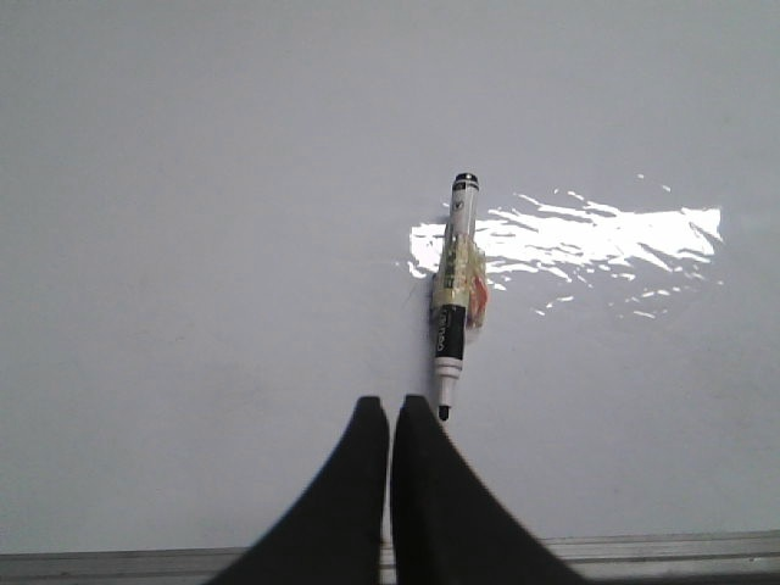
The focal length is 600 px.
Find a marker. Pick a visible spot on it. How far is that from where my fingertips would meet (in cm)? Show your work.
Where the fingertips would meet: at (388, 438), depth ≈ 11.6 cm
Marker: at (451, 295), depth ≈ 31.0 cm
Forward = object depth - fingertip depth = 31.0 - 11.6 = 19.4 cm
Right of the fingertips ≈ 3.2 cm
Down from the fingertips ≈ -1.9 cm
Straight-line distance = √(forward² + right² + down²) = √(19.4² + 3.2² + (-1.9)²) = 19.8 cm
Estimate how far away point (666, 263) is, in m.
0.350
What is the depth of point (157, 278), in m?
0.338
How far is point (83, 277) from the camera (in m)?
0.338
